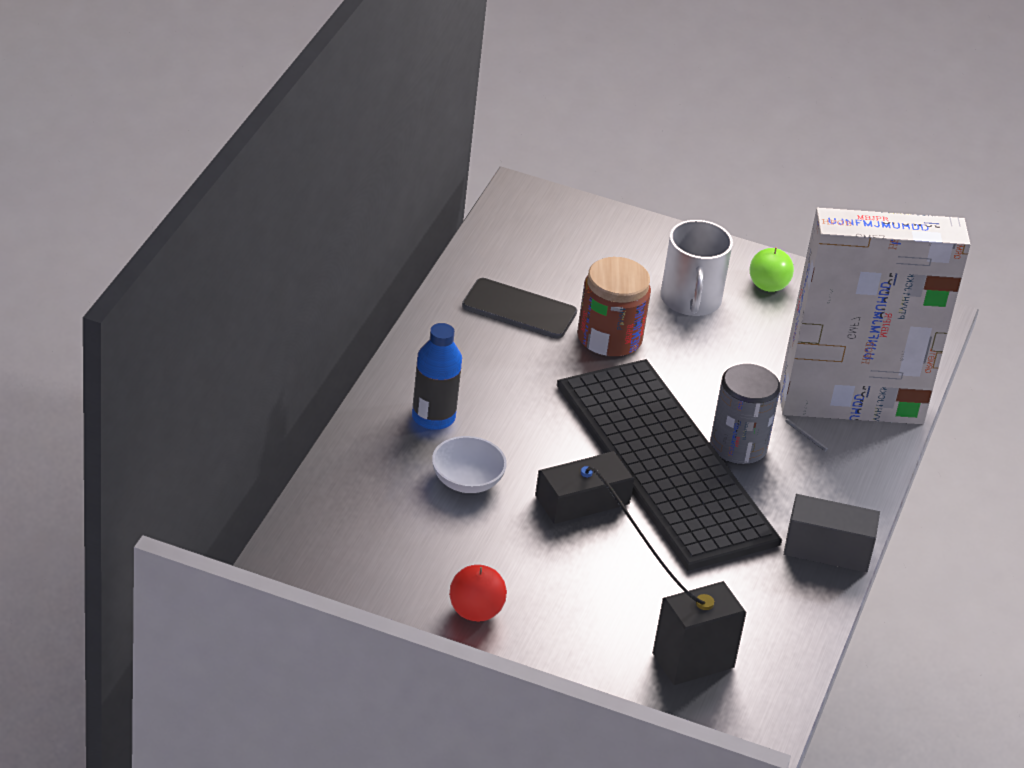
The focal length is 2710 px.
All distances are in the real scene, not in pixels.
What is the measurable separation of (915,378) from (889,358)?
49 millimetres

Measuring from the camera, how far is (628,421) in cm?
341.2

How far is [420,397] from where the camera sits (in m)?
3.366

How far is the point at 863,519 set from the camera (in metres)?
3.252

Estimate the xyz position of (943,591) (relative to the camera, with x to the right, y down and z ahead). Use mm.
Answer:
(664, 319, 4174)

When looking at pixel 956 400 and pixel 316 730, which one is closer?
pixel 316 730

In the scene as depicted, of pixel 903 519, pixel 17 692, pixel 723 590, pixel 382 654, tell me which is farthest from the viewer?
pixel 903 519

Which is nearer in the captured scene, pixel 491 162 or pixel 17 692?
pixel 17 692

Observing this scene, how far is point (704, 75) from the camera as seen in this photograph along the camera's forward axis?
5.200 m

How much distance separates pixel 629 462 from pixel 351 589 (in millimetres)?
409

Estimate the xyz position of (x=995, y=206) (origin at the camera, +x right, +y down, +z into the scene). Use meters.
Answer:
(0.885, -0.325, 4.964)

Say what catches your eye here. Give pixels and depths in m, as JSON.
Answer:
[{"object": "block", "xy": [831, 533], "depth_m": 3.239}, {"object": "bottle", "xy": [437, 379], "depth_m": 3.336}]

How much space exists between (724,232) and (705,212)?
4.157 feet

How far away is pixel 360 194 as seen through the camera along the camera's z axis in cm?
339.2

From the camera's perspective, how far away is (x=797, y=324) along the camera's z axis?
11.179 ft

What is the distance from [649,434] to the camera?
339.6 cm

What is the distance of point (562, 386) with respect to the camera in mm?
3458

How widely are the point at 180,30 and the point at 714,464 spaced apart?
212.9cm
